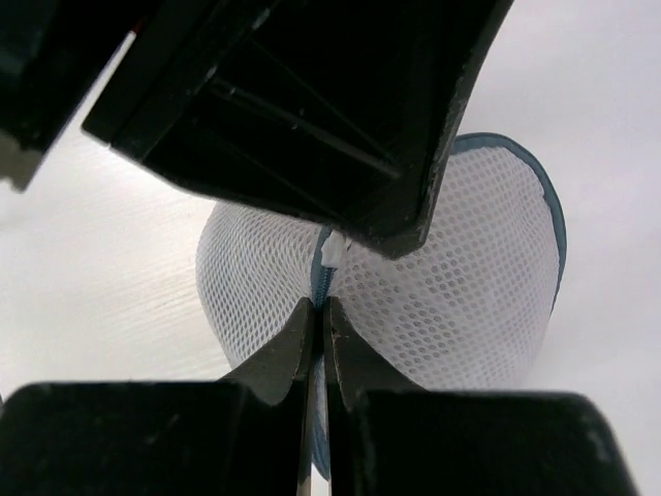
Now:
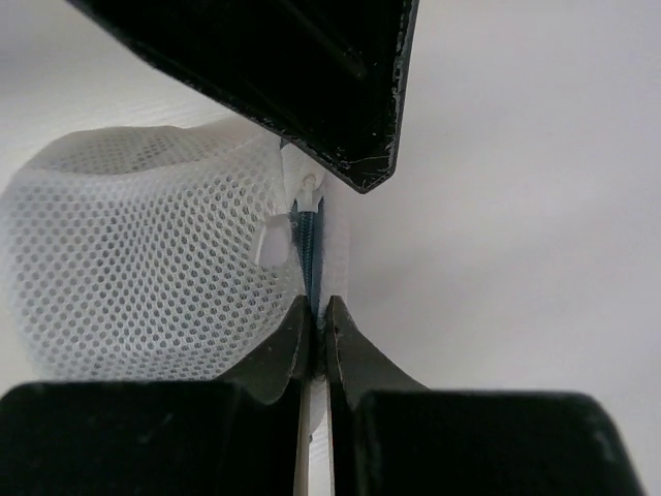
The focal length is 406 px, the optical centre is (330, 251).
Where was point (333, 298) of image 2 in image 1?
on the gripper
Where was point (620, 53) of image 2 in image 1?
out of view
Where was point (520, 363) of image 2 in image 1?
[575, 378]
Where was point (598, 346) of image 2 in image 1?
out of view
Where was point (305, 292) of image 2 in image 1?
moved
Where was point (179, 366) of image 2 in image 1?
hidden
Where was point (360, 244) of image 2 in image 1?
hidden
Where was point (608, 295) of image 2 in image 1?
out of view
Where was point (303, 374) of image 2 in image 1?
on the gripper
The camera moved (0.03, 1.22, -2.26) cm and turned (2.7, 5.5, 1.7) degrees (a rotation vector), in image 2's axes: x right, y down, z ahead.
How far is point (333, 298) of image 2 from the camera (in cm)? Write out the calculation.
Same point in image 1: it moves with the camera, so can't triangulate
Depth ≈ 13.8 cm
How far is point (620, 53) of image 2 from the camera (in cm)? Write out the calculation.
Same point in image 1: out of view, so can't triangulate
Depth ≈ 38.2 cm
